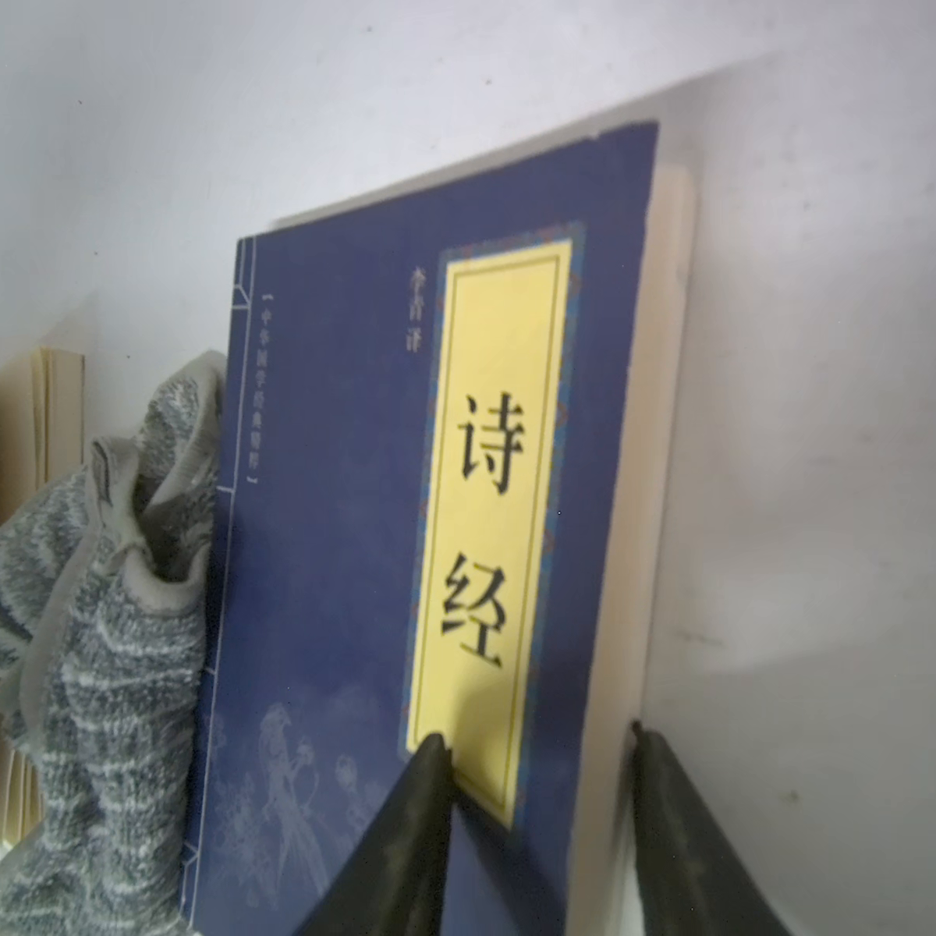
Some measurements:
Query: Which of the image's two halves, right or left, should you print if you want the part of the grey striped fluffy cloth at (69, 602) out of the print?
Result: right
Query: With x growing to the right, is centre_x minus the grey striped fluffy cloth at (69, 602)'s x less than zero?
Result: no
